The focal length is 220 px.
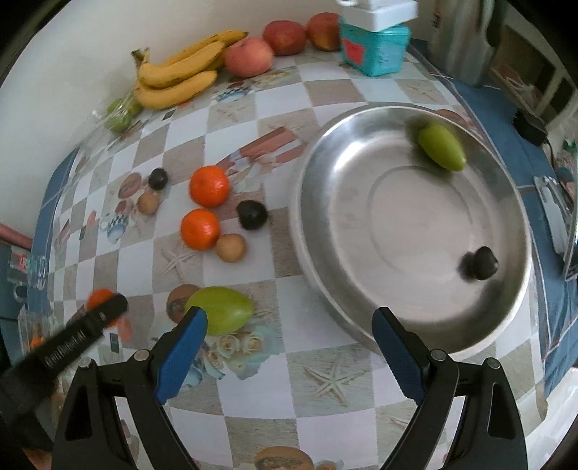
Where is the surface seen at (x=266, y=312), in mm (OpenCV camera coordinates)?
(-17, 52, 176)

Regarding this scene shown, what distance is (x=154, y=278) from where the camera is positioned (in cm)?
20.3

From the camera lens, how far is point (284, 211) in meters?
0.196

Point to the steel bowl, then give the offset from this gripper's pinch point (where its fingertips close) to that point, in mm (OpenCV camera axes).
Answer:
(307, 217), offset (14, -60, 36)

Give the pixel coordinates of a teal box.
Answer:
(374, 51)

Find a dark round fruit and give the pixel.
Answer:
(482,262)

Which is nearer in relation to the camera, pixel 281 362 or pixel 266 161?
pixel 281 362

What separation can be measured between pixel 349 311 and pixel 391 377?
0.077 metres

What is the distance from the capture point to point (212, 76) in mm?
251

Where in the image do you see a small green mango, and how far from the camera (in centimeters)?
[441,146], 15.6 centimeters

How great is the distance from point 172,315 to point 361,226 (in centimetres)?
19.5

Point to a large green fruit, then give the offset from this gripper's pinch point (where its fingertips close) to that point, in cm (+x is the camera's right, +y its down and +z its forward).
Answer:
[220, 309], offset (-4.9, 0.8, 2.2)

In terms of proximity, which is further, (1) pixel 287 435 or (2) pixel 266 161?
(2) pixel 266 161

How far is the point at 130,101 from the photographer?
0.865ft

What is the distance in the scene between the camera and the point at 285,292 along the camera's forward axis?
17.8 cm

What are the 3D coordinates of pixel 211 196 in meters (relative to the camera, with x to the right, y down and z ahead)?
(-0.068, -0.046, 0.186)

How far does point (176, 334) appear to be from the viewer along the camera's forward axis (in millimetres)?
82

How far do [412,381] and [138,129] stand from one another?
0.461 metres

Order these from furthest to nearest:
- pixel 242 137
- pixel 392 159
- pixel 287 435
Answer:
pixel 242 137
pixel 392 159
pixel 287 435

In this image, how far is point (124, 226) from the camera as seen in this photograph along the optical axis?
23.2cm

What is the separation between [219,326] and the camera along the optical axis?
0.498 ft

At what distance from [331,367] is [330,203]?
0.136 metres
